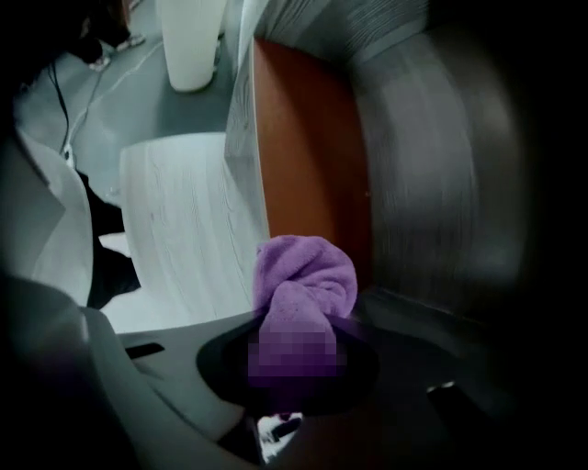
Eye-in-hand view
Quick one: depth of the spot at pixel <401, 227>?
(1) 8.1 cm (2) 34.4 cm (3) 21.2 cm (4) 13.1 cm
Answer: 4
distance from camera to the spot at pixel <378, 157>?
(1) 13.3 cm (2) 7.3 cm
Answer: 1
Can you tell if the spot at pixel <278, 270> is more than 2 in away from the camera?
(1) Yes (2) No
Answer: 1
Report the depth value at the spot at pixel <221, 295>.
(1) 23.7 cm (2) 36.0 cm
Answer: 2
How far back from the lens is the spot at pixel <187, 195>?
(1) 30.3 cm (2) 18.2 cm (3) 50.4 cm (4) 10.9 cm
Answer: 1
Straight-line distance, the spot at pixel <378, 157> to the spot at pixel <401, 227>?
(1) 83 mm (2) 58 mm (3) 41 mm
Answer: 1
